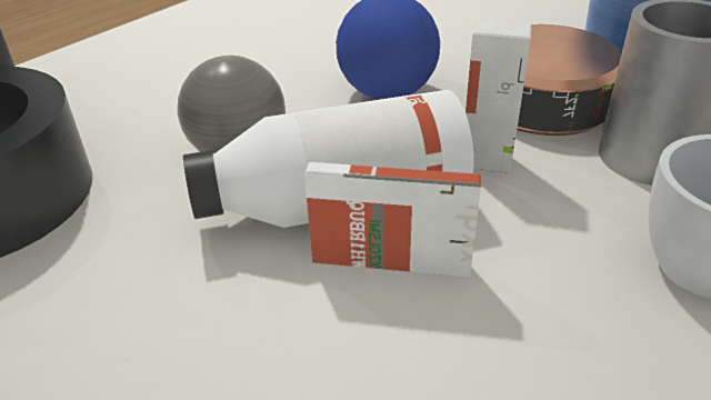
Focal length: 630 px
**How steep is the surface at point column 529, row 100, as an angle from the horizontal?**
90 degrees

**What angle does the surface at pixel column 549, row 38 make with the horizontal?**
0 degrees

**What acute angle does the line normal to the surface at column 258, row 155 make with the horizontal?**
49 degrees

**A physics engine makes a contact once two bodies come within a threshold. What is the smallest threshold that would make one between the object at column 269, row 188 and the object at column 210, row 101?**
1 cm

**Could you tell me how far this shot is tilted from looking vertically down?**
52 degrees

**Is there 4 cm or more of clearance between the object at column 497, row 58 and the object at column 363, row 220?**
yep

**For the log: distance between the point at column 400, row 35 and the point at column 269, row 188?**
14 cm

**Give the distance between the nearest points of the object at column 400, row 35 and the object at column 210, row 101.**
5 cm

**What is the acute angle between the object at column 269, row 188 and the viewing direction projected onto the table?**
77 degrees

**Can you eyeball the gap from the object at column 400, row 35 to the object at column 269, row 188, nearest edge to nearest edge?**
5 cm

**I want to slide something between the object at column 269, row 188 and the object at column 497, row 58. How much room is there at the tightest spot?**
1 cm

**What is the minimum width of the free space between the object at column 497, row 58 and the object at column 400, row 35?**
5 cm

